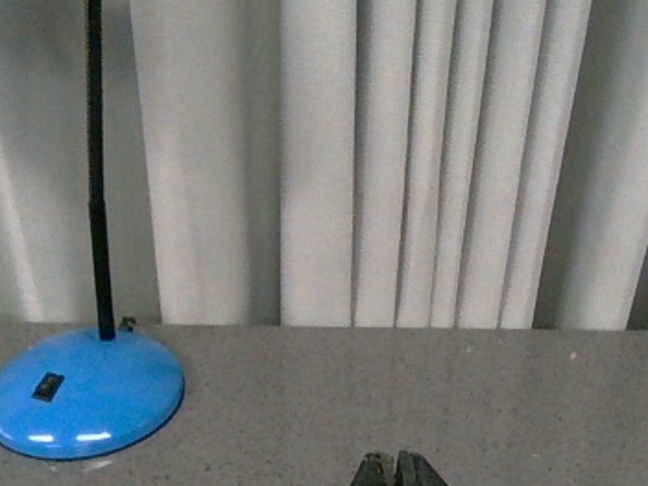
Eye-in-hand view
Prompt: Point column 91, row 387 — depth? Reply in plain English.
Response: The distance between the lens and point column 91, row 387 is 49.3cm.

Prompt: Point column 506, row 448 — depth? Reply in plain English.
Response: The distance between the lens and point column 506, row 448 is 48.3cm.

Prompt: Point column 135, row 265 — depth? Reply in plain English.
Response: The distance between the lens and point column 135, row 265 is 62.0cm.

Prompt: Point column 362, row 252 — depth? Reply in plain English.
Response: The distance between the lens and point column 362, row 252 is 58.7cm.

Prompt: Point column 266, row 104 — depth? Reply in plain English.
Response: The distance between the lens and point column 266, row 104 is 56.1cm.

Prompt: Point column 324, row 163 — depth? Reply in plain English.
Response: The distance between the lens and point column 324, row 163 is 54.8cm.

